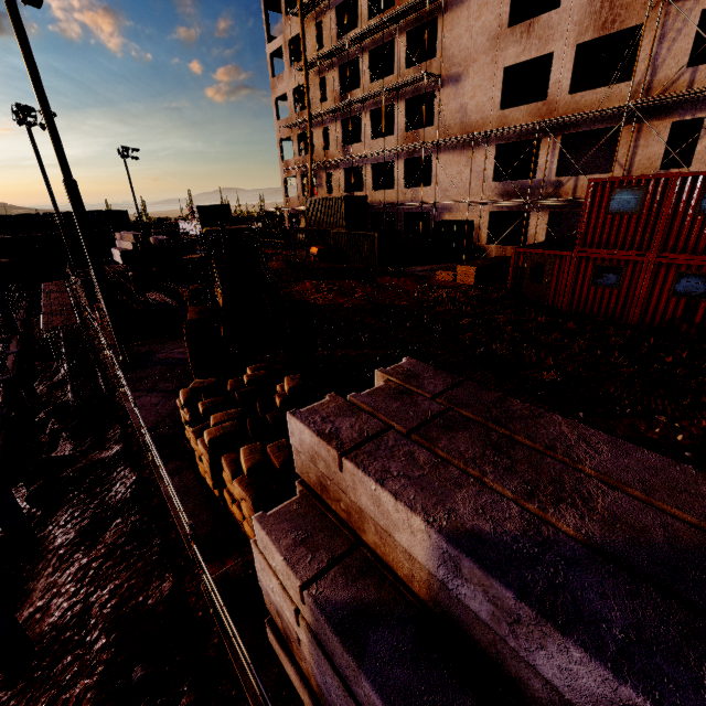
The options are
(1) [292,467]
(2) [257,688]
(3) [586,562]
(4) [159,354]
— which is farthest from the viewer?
(4) [159,354]

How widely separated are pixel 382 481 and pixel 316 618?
43.0 inches

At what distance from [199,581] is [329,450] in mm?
3791

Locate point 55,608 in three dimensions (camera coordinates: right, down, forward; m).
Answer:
(-9.62, 8.26, 11.42)

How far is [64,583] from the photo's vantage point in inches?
478

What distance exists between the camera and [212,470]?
5.97 metres

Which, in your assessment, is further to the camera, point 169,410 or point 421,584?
point 169,410

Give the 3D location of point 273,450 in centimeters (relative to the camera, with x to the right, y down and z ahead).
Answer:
(-125, 153, 552)

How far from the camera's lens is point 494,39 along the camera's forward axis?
21078 mm

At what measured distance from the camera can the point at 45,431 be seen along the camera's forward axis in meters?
21.3

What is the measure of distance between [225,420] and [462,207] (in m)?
25.0

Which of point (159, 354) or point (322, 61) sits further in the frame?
point (322, 61)

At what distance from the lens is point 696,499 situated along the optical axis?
2287 mm

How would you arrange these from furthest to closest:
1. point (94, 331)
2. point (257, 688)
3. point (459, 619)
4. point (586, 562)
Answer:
point (94, 331), point (257, 688), point (459, 619), point (586, 562)

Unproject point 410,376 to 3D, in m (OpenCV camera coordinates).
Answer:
(0.66, 0.27, 4.02)

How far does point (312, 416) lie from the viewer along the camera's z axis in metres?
3.37

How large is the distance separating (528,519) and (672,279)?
14.2 m

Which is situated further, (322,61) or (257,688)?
(322,61)

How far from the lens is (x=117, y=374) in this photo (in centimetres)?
1027

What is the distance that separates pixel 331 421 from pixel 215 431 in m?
3.57

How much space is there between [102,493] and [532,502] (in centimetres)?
1909

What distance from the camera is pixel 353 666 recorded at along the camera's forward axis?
220 centimetres

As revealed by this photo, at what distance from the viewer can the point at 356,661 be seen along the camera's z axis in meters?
2.20
